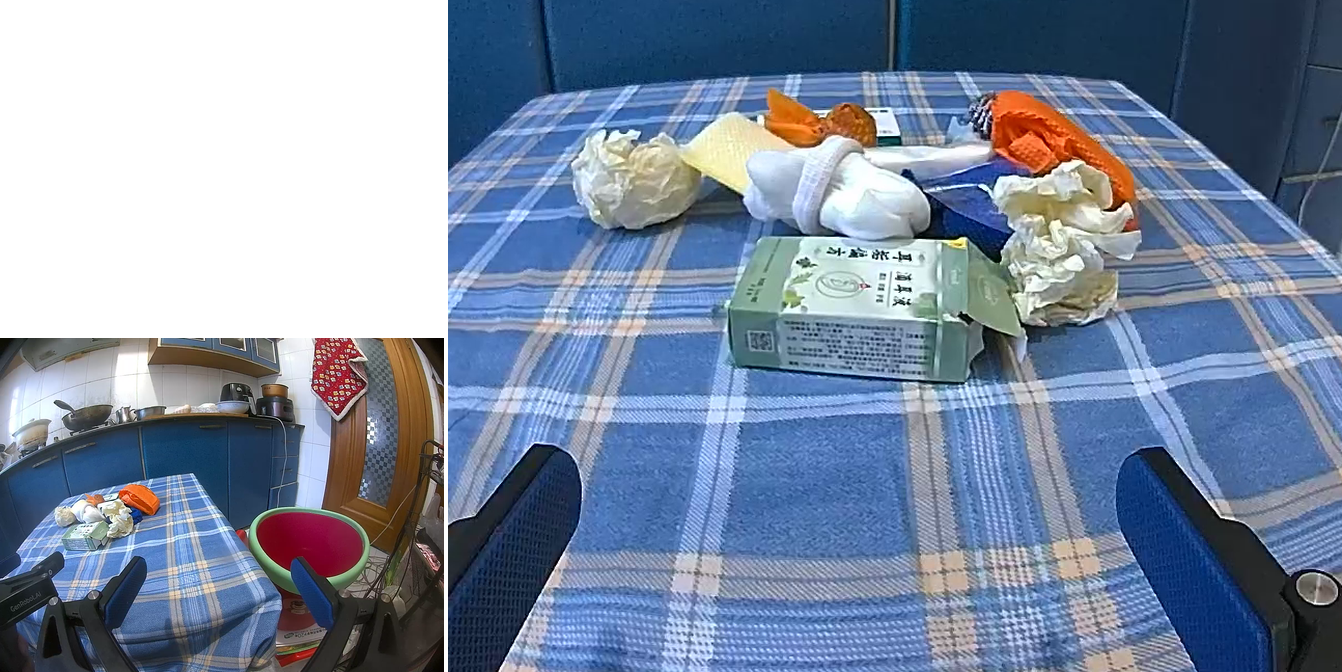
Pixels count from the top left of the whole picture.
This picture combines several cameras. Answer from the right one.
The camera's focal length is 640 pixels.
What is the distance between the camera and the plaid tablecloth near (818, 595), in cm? The plaid tablecloth near (818, 595) sits about 15.4 cm away.
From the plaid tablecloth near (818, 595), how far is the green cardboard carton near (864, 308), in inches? About 3.9 in apart.
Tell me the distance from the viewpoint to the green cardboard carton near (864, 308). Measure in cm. That's 22.0 cm.
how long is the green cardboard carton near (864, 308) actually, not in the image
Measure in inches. 4.1 in or so.
